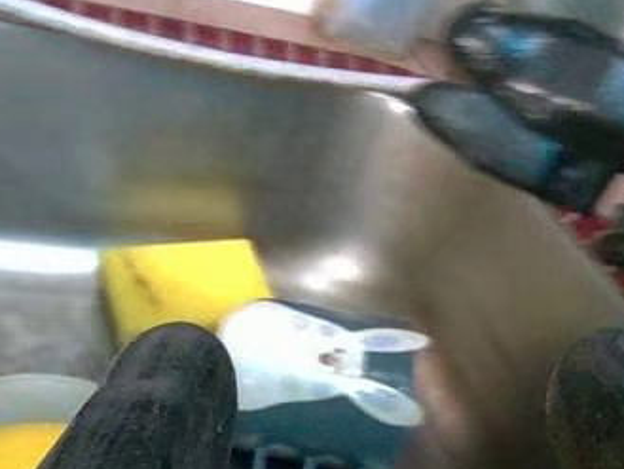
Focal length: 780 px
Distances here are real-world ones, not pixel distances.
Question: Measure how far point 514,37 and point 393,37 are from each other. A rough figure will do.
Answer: 28 centimeters.

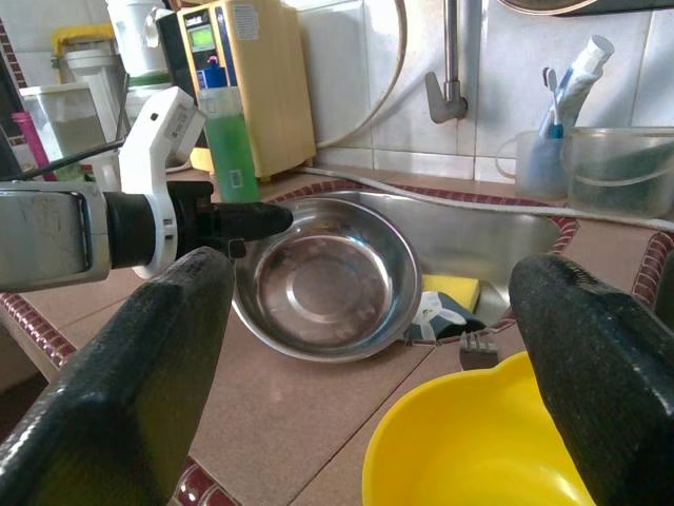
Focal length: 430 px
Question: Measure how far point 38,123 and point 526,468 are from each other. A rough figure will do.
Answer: 94 centimeters.

